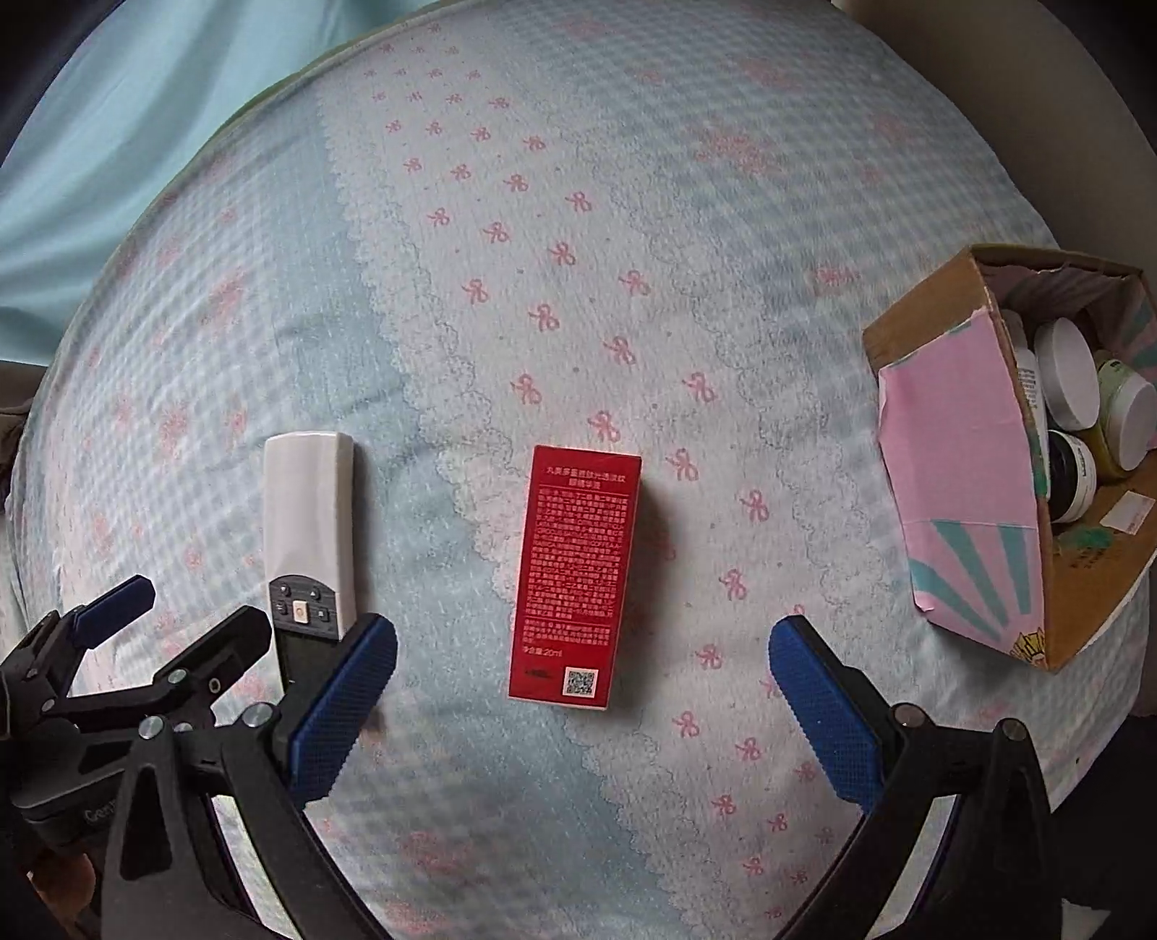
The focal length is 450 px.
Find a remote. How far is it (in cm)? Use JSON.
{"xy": [310, 521], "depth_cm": 19.5}
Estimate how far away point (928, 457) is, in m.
0.157
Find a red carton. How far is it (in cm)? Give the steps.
Pixel: (576, 574)
Edge pixels: (519, 570), (626, 584)
Apparent span = √((626 - 519)² + (584 - 570)²) = 108 px
True span ≈ 4.1 cm
Distance = focal length × true span / apparent span = 450 × 4.1 / 108 = 17.1 cm
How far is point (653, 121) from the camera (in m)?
0.202
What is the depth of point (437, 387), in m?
0.209
